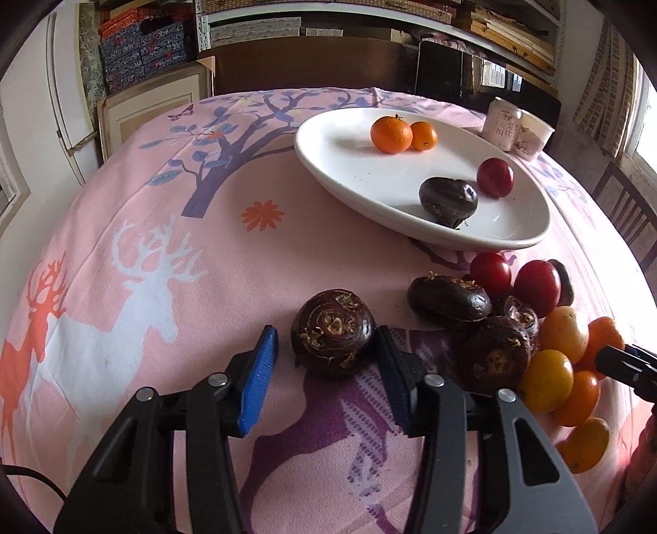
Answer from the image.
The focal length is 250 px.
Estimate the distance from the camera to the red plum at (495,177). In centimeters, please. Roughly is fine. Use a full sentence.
Seen from the camera, the red plum at (495,177) lies at a depth of 19 cm.
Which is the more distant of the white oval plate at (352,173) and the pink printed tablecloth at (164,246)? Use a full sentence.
Looking at the white oval plate at (352,173) and the pink printed tablecloth at (164,246), the one further back is the white oval plate.
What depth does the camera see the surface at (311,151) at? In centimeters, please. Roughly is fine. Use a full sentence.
Judging by eye, the surface at (311,151) is 20 cm from the camera.
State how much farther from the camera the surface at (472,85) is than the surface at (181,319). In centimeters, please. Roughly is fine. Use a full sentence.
The distance from the camera to the surface at (472,85) exceeds that to the surface at (181,319) by 156 cm.
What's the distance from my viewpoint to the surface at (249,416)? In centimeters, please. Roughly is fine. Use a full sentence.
Relative to the camera, the surface at (249,416) sits at a depth of 7 cm.
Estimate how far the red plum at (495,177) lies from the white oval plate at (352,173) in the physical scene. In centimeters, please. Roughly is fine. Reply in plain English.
Straight-line distance, the white oval plate at (352,173) to the red plum at (495,177): 14 cm.
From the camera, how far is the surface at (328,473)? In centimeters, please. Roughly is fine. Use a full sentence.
The surface at (328,473) lies at roughly 9 cm from the camera.
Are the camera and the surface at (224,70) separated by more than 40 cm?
Yes.
